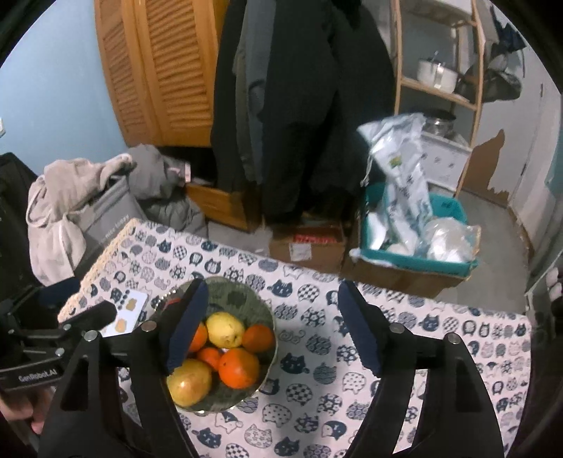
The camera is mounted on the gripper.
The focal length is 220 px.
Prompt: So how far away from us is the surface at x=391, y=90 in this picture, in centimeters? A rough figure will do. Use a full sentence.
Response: The surface at x=391, y=90 lies at roughly 49 centimeters from the camera.

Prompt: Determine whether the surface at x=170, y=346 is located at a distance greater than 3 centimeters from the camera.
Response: Yes

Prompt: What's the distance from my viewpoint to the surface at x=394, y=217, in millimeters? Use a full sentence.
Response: Seen from the camera, the surface at x=394, y=217 lies at a depth of 488 millimeters.

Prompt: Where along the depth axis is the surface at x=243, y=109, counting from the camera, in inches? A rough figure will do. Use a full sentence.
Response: The z-distance from the camera to the surface at x=243, y=109 is 19 inches.

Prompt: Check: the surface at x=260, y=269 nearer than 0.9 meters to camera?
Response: Yes

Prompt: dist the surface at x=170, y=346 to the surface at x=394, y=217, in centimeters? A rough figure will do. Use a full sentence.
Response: A straight line from the surface at x=170, y=346 to the surface at x=394, y=217 would be 55 centimeters long.

